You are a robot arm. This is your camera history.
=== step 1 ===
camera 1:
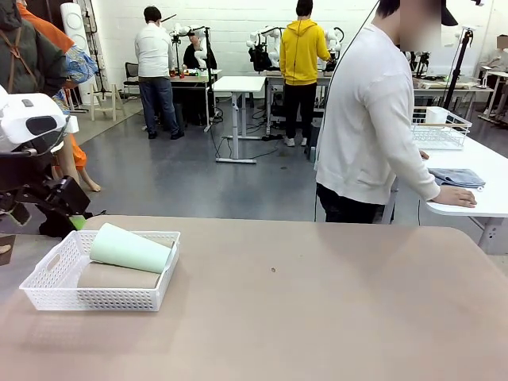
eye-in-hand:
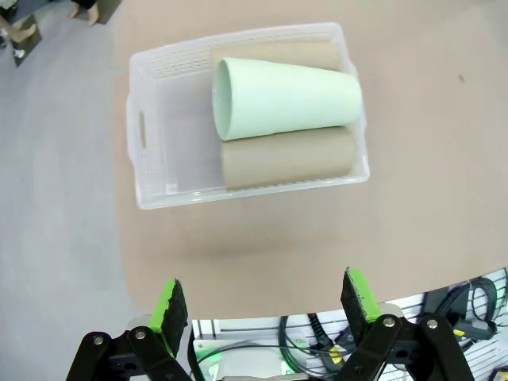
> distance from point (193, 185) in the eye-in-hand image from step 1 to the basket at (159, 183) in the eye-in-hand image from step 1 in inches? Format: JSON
{"answer_in": 2.1}
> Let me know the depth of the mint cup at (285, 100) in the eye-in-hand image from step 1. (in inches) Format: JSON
{"answer_in": 11.5}
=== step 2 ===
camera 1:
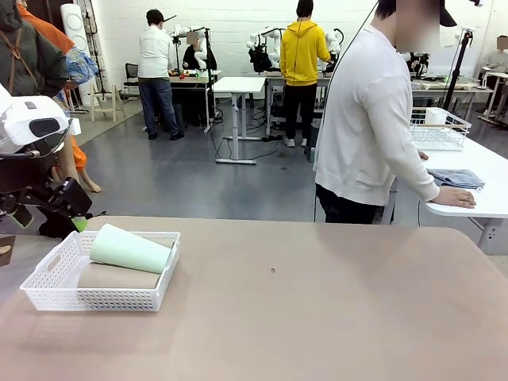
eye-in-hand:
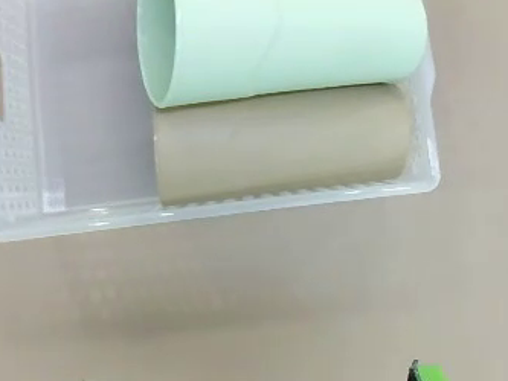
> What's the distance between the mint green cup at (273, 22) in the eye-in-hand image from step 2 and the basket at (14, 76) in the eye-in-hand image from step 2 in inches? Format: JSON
{"answer_in": 8.7}
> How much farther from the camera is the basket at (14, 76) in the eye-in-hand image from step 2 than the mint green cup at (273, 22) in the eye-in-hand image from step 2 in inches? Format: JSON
{"answer_in": 4.1}
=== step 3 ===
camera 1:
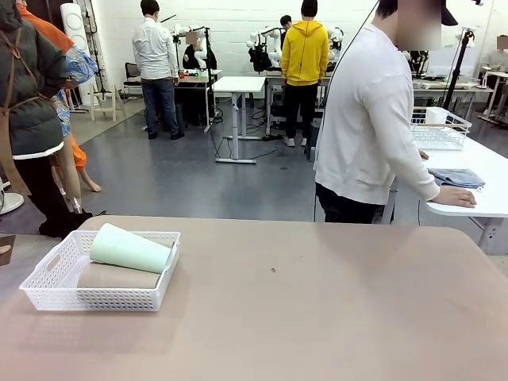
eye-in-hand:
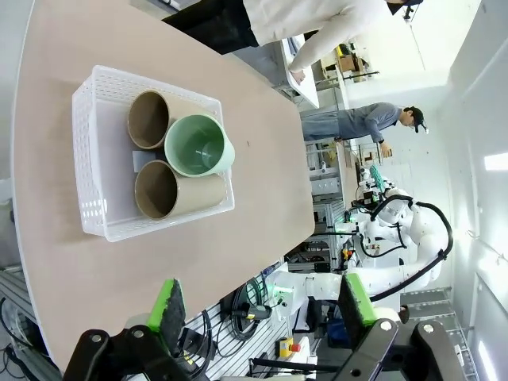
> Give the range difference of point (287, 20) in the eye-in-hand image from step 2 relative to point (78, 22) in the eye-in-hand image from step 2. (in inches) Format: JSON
{"answer_in": -4.4}
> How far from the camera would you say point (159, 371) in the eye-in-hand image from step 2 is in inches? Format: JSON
{"answer_in": 15.7}
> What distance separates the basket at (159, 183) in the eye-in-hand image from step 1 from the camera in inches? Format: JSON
{"answer_in": 16.4}
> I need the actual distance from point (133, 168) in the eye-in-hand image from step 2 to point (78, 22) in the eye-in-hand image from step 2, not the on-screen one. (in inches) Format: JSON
{"answer_in": 4.9}
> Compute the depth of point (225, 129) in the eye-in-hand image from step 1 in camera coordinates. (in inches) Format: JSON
{"answer_in": 12.4}
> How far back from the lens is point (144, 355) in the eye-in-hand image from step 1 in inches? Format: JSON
{"answer_in": 3.5}
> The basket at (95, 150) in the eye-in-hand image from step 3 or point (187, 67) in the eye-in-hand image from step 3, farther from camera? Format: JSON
{"answer": "point (187, 67) in the eye-in-hand image from step 3"}
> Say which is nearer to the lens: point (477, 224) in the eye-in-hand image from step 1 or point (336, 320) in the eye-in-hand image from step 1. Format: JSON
{"answer": "point (477, 224) in the eye-in-hand image from step 1"}
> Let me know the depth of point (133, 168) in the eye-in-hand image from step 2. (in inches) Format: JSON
{"answer_in": 15.8}
